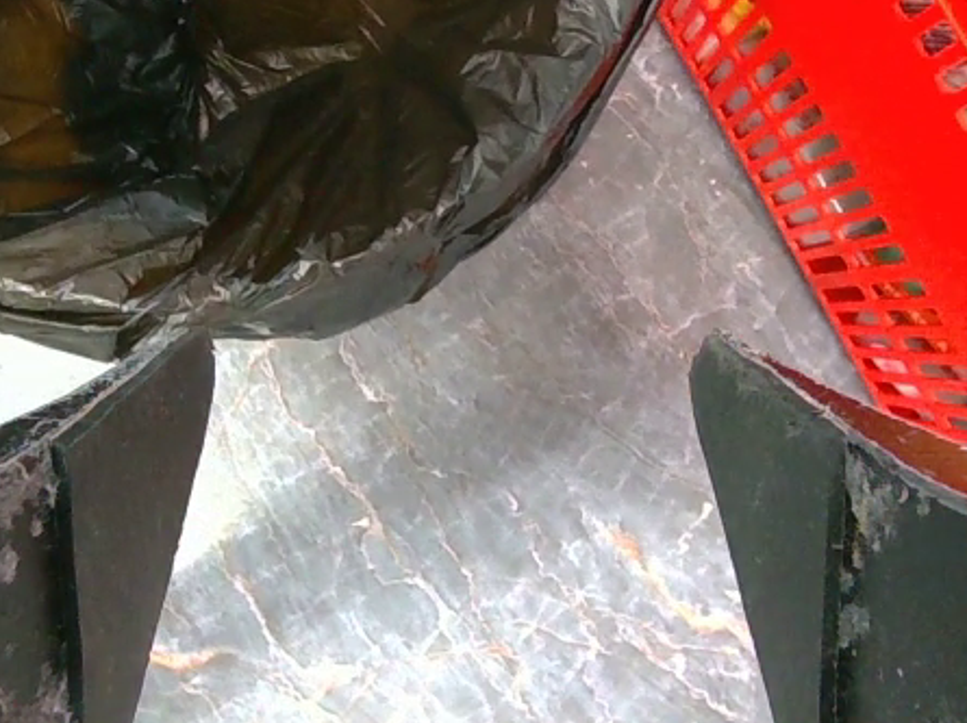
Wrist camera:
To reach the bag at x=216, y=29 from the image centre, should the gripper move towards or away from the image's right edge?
Away from.
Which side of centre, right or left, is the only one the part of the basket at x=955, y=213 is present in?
Right.
